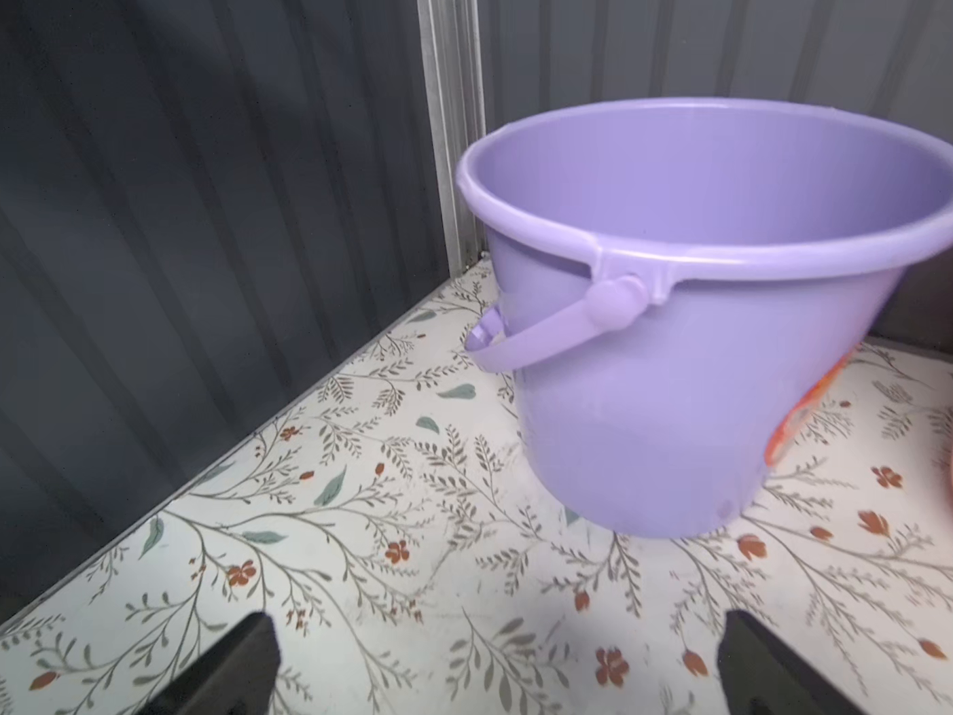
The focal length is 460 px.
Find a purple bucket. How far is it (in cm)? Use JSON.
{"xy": [656, 406], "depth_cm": 18.5}
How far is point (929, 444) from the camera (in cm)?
30.1
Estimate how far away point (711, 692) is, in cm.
20.7
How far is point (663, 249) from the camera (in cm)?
13.7
